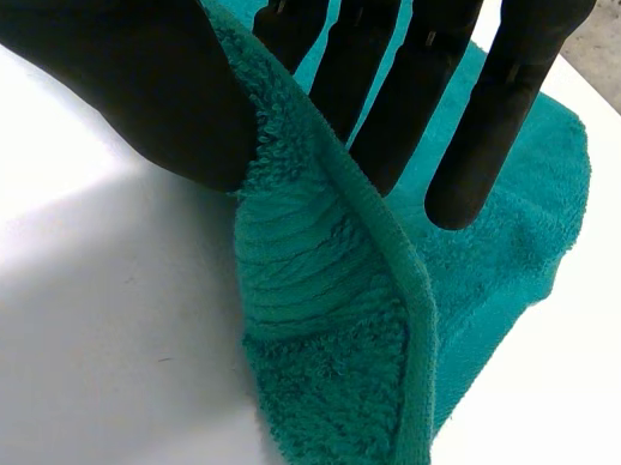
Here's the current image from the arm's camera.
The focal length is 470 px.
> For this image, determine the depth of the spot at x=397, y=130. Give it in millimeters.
approx. 144 mm
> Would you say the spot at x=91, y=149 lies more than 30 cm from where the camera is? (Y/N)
N
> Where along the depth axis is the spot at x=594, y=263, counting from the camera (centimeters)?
approx. 28.6 cm
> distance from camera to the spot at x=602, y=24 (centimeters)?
approx. 53.5 cm
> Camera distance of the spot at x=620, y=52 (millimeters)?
approx. 534 mm
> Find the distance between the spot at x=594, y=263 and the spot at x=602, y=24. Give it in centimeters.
approx. 39.7 cm
